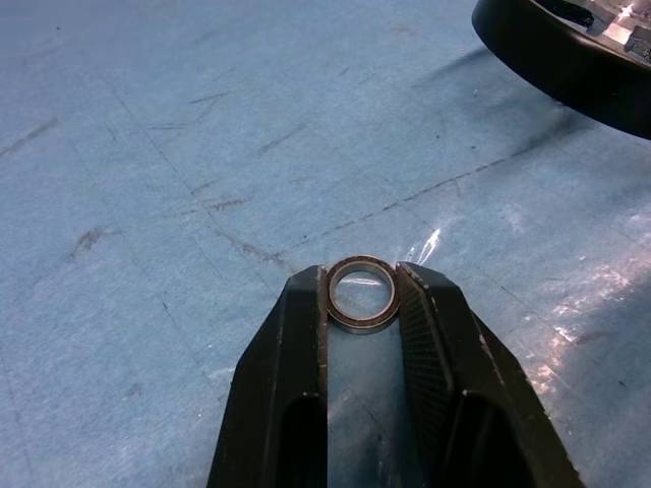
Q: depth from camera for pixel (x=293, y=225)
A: 117 mm.
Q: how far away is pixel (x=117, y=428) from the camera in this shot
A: 88 mm.
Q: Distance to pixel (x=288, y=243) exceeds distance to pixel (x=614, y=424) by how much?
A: 31 mm.
